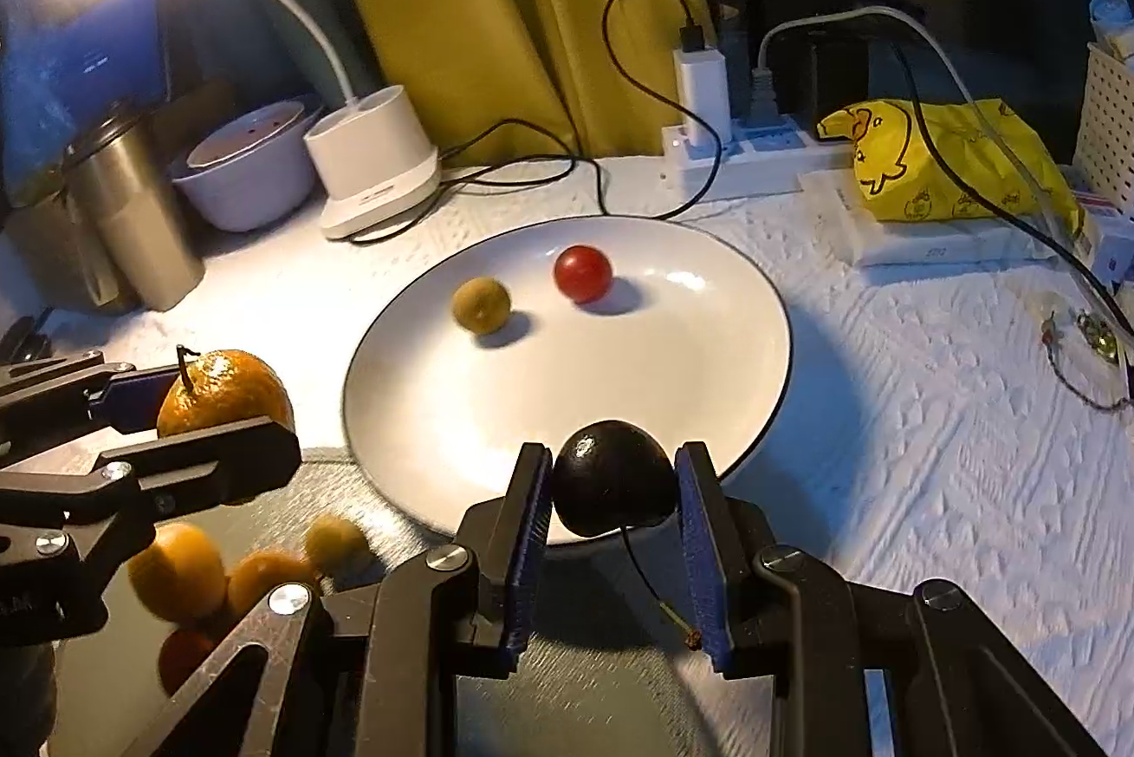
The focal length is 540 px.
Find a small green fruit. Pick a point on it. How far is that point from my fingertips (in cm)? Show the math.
Where the fingertips would meet: pixel (616, 465), depth ≈ 12.9 cm
Small green fruit: pixel (481, 303), depth ≈ 23.6 cm
Forward = object depth − fingertip depth = 23.6 − 12.9 = 10.7 cm
Right of the fingertips ≈ -6.0 cm
Down from the fingertips ≈ -4.3 cm
Distance = √(forward² + right² + down²) = √(10.7² + (-6.0)² + (-4.3)²) = 13.0 cm
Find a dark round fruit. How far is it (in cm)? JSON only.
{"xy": [615, 479], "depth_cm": 11.0}
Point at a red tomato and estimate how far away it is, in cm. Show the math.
Position in the image: (582, 273)
Edges: (558, 255), (608, 293)
Size in pixels = √((608 − 558)² + (293 − 255)²) = 63 px
Real size ≈ 2.9 cm
Depth = focal length × real size / size in pixels = 540 × 2.9 / 63 = 24.9 cm
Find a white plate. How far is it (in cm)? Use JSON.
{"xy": [706, 375], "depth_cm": 20.8}
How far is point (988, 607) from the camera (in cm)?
12.0
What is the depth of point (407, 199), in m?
0.35
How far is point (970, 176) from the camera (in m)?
0.21
